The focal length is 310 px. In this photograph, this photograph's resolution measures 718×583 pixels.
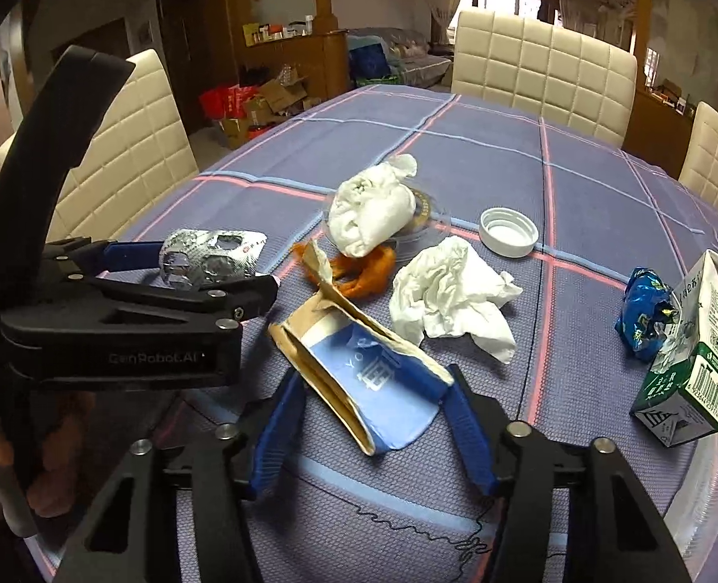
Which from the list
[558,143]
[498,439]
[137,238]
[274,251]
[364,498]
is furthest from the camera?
[558,143]

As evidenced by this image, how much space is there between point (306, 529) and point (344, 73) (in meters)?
2.41

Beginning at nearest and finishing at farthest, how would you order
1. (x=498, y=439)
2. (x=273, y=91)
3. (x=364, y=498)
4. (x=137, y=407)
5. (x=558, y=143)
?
1. (x=498, y=439)
2. (x=364, y=498)
3. (x=137, y=407)
4. (x=558, y=143)
5. (x=273, y=91)

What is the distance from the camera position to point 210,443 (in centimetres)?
6.8

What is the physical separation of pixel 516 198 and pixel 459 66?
0.47 metres

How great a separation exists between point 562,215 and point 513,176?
0.06 metres

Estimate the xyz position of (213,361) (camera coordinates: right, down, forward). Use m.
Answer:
(-0.047, 0.022, 0.088)

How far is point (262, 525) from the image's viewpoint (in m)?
0.09

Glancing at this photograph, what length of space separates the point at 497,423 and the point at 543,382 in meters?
0.06

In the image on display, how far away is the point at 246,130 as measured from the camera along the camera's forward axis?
2075 millimetres

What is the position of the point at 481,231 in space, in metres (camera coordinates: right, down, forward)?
(0.076, -0.038, 0.177)

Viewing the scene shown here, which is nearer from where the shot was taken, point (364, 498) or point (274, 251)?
point (364, 498)

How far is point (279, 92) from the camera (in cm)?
180.2

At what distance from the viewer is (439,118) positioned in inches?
13.40

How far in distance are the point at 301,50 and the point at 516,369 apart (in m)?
2.42

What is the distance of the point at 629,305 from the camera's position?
120 mm

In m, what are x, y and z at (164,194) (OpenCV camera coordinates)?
(-0.412, -0.204, 0.528)

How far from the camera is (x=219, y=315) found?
9.9 cm

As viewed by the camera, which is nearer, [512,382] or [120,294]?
[120,294]

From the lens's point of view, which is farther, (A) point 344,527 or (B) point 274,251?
(B) point 274,251

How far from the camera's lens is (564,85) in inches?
15.63

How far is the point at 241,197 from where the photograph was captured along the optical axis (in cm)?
23.5

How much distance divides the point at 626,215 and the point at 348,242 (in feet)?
0.89
